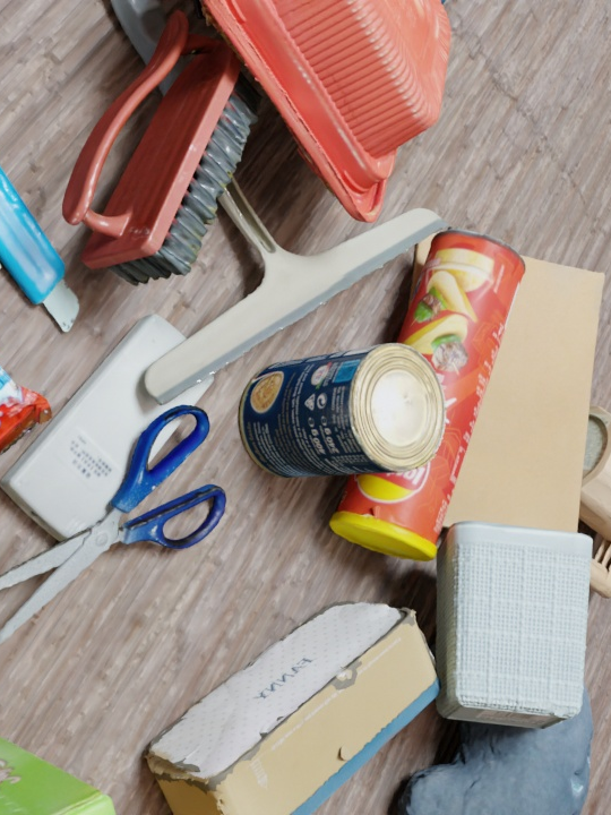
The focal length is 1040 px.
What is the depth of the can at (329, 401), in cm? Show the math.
Opposite edges: (238, 419), (444, 404)
Actual span across the view ≈ 12.4 cm
Span in the image = √((444 - 238)² + (419 - 404)²) = 207 px
Depth = focal length × actual span / span in the image = 1040 × 12.4 / 207 = 62.3 cm
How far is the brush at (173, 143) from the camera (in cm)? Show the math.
Opposite edges: (208, 36), (95, 269)
Actual span across the view ≈ 13.7 cm
Span in the image = √((208 - 95)² + (269 - 36)²) = 259 px
Depth = focal length × actual span / span in the image = 1040 × 13.7 / 259 = 55.0 cm
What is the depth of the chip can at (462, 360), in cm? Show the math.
Opposite edges: (483, 235), (377, 552)
Actual span across the view ≈ 22.3 cm
Span in the image = √((483 - 377)² + (552 - 235)²) = 334 px
Depth = focal length × actual span / span in the image = 1040 × 22.3 / 334 = 69.4 cm
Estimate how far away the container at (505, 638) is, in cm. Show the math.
Opposite edges: (515, 526), (515, 727)
Actual span across the view ≈ 12.7 cm
Span in the image = 727 - 526 = 201 px
Depth = focal length × actual span / span in the image = 1040 × 12.7 / 201 = 65.7 cm
